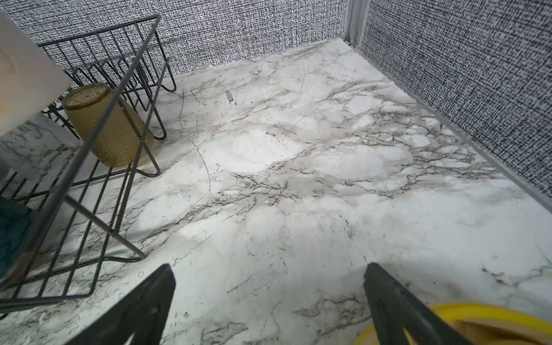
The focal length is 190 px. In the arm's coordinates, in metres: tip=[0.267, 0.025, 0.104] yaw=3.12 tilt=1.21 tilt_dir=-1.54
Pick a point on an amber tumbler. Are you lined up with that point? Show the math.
Amber tumbler: pixel (87, 101)
Where the gripper would land if lowered straight down: (286, 310)
Offset right in the image: about -0.211 m
Offset up in the image: about 0.173 m
Image right, in the arm's axes = (cos(yaw), sin(yaw)) = (cos(3.12), sin(3.12)) = (-1.000, 0.022)
Image up, in the arm's axes = (-sin(yaw), cos(yaw)) = (-0.022, -1.000)
Move = offset right * image right + offset up * image up = -0.211 * (-1.000, 0.022) + 0.173 * (-0.022, -1.000) = (0.207, -0.178) m
Goal = tip + move = (0.267, 0.025) + (0.207, -0.178) = (0.474, -0.153) m
Distance to move = sqrt(0.207^2 + (-0.178)^2) = 0.273 m
Lined up (within 0.02 m)? 0.273 >= 0.02, so no
